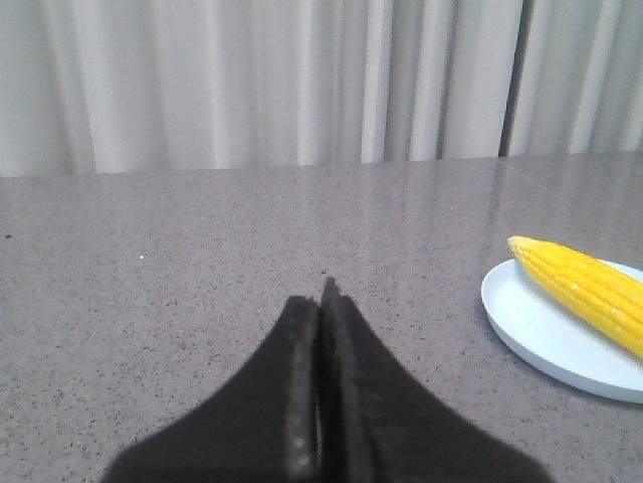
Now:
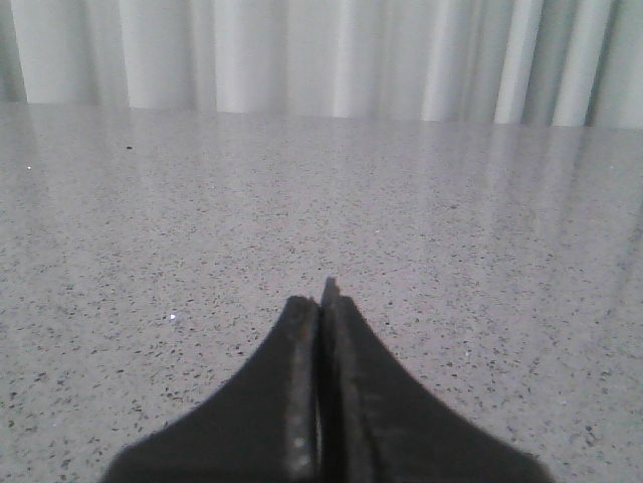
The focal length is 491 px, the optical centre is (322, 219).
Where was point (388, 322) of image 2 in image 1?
hidden
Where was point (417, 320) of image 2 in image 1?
hidden
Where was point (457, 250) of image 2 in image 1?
hidden
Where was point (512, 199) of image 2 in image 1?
[370, 256]
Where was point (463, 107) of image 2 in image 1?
[333, 148]
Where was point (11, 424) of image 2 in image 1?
out of view
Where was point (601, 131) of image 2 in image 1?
[447, 164]
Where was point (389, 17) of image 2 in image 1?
[258, 73]
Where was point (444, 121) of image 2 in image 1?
[318, 162]
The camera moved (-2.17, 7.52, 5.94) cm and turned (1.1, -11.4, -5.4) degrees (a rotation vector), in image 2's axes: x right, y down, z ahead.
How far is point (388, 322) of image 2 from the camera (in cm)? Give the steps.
Match in image 1: hidden, so can't triangulate
Estimated depth ≈ 26.3 cm
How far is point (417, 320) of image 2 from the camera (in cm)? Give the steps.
Match in image 1: hidden, so can't triangulate
Estimated depth ≈ 26.6 cm
